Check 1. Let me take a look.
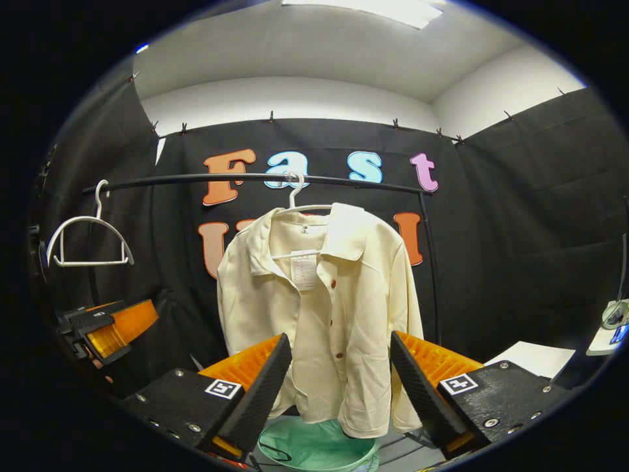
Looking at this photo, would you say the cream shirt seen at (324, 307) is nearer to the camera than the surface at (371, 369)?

nope

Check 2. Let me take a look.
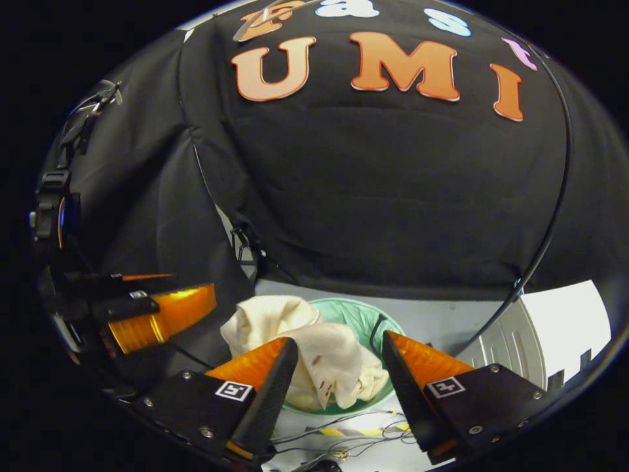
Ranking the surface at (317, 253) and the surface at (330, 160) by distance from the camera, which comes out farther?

The farther one is the surface at (317, 253).

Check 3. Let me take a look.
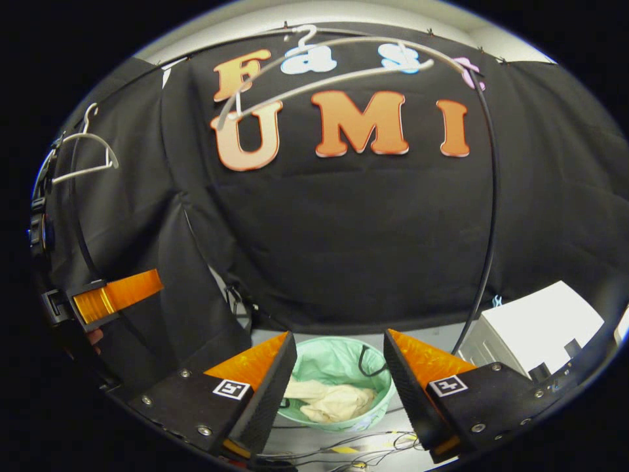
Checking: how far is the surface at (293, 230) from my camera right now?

Somewhere near 36.7 in.

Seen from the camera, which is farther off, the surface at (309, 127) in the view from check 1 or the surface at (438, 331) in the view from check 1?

I'd go with the surface at (309, 127) in the view from check 1.

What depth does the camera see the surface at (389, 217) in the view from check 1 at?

The camera is 43.4 in from the surface at (389, 217) in the view from check 1.

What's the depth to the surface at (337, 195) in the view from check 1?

I'd say 42.5 in.

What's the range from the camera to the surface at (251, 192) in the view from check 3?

That's 34.2 in.

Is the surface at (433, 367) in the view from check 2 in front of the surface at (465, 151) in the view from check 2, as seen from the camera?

yep

